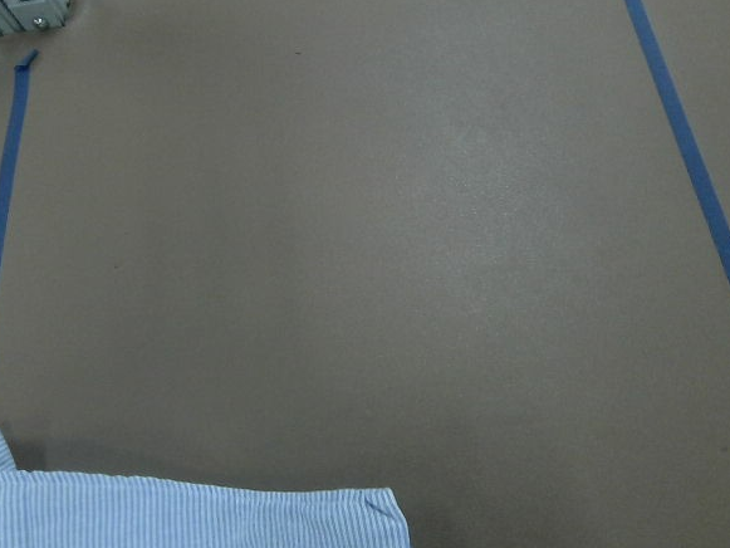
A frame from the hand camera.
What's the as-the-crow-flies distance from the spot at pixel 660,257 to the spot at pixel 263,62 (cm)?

~26.4 cm.

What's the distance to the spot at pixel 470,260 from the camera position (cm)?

~30.7 cm.

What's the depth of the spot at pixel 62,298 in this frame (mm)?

~322 mm.

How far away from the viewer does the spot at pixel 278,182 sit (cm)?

~33.8 cm.

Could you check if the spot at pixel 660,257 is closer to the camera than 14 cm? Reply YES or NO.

NO.

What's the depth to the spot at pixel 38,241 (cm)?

~33.8 cm.

